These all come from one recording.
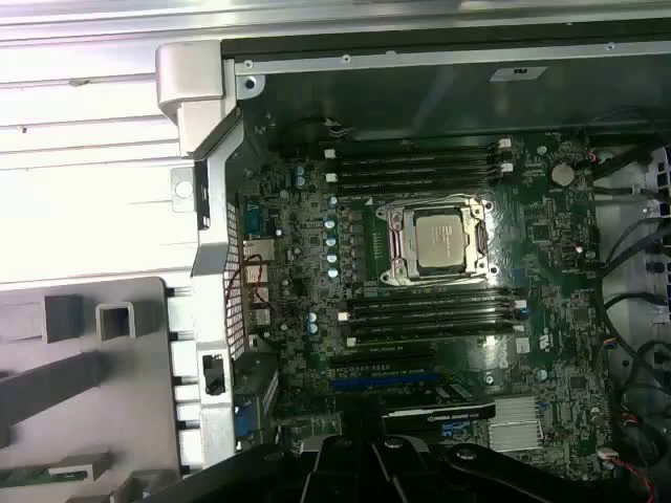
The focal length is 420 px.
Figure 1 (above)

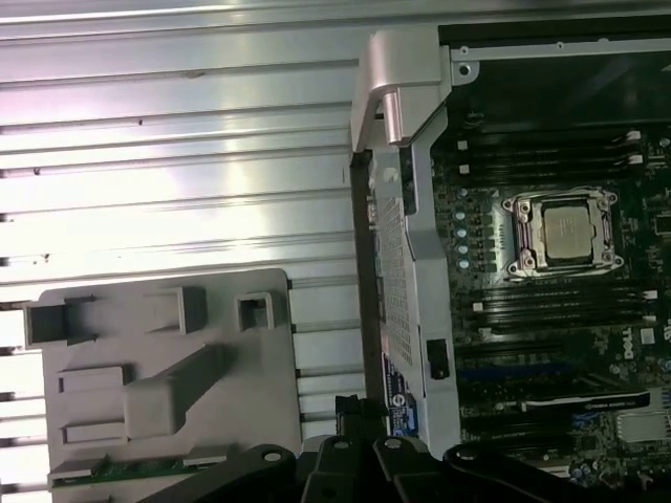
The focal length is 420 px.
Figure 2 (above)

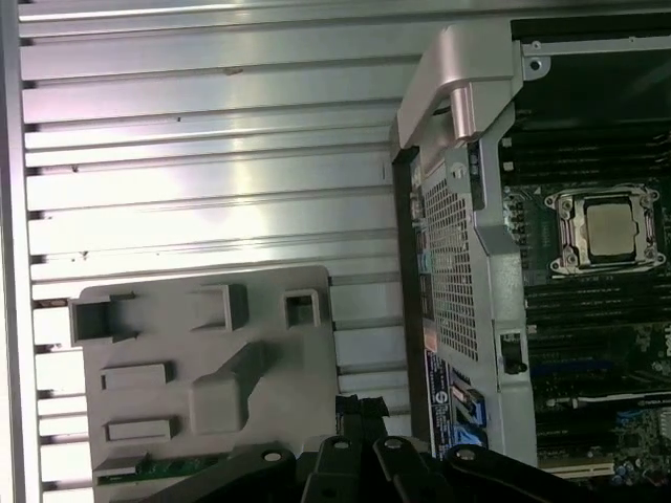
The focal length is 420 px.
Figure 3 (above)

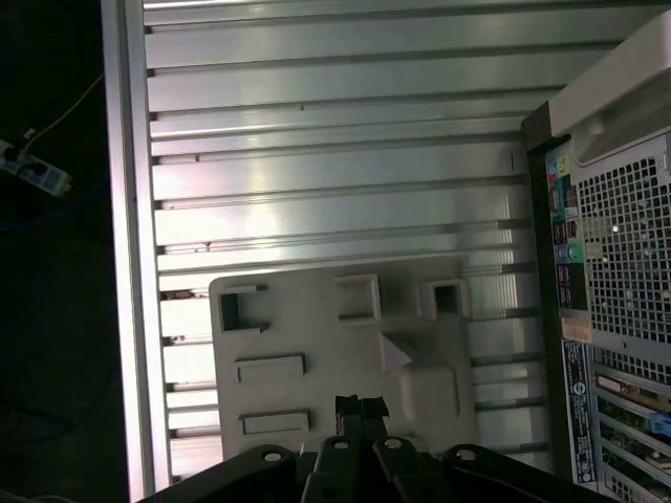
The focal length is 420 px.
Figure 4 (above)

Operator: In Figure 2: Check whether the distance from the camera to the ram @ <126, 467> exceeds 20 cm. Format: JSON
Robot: {"result": true}
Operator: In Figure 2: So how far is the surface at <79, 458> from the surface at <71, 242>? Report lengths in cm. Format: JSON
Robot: {"result_cm": 18.7}
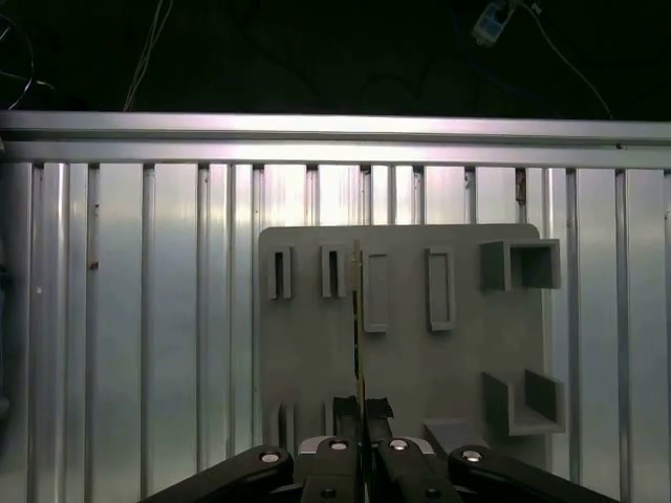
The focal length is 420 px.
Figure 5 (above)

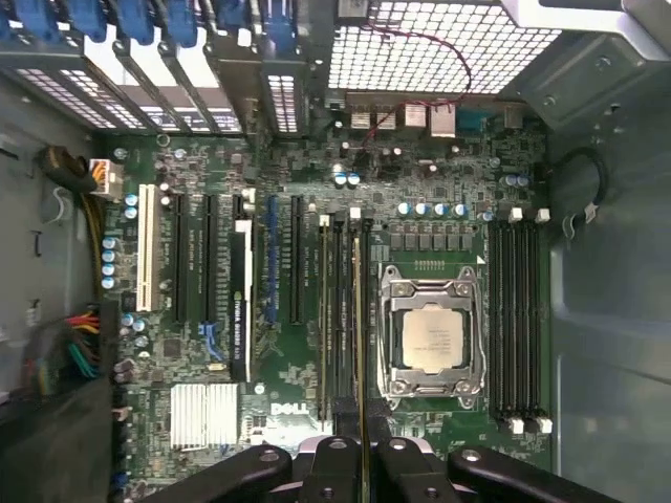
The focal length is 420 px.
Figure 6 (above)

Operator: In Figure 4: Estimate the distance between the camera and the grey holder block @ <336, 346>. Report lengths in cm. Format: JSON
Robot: {"result_cm": 35.3}
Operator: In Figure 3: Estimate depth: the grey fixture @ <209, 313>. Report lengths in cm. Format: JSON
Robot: {"result_cm": 35.9}
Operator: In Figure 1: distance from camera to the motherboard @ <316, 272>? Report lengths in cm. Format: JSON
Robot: {"result_cm": 35.5}
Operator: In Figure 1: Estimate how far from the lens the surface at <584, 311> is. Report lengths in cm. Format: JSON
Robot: {"result_cm": 35.8}
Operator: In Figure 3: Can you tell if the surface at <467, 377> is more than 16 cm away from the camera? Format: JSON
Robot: {"result": true}
